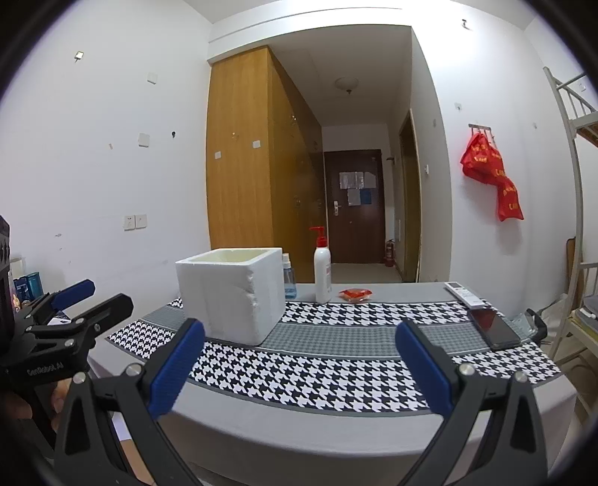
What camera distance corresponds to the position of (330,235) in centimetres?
413.6

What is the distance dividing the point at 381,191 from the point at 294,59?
2686mm

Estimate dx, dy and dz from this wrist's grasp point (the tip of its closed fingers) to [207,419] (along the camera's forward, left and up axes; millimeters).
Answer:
(92, 120, -176)

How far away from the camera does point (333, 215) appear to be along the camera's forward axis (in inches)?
159.78

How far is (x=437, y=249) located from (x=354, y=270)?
214.3 cm

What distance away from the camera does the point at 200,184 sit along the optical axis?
1706mm

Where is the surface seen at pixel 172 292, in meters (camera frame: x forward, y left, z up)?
(1.421, 0.895, -0.265)

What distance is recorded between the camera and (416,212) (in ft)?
8.63

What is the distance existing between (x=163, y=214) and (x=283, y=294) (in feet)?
4.08

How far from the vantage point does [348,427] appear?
0.21 m

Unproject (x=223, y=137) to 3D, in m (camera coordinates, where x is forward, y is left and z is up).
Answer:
(1.653, 0.628, 0.969)

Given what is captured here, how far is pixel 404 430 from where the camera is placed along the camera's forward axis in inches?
7.32

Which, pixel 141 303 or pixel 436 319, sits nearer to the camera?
pixel 436 319

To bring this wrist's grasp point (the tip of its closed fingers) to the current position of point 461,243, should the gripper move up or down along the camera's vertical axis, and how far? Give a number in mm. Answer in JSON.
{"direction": "up", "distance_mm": 111}

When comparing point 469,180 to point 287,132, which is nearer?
point 469,180

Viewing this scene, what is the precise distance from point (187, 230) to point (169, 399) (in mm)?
1722

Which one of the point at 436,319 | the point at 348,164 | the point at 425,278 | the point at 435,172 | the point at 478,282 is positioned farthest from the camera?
the point at 348,164

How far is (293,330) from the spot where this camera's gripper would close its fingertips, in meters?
0.36

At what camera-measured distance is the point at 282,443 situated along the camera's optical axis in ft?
0.63

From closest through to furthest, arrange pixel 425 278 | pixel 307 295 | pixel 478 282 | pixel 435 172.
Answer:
pixel 307 295
pixel 478 282
pixel 435 172
pixel 425 278

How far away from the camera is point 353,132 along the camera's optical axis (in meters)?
3.67

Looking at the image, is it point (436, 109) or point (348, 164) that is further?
point (348, 164)

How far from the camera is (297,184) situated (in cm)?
234.2

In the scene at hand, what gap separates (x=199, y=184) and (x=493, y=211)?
2230mm

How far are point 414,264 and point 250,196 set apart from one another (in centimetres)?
225.9

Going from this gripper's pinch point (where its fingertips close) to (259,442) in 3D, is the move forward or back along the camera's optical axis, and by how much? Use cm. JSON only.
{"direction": "forward", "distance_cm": 6.5}

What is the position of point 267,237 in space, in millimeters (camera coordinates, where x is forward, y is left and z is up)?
(1722, 244, 125)
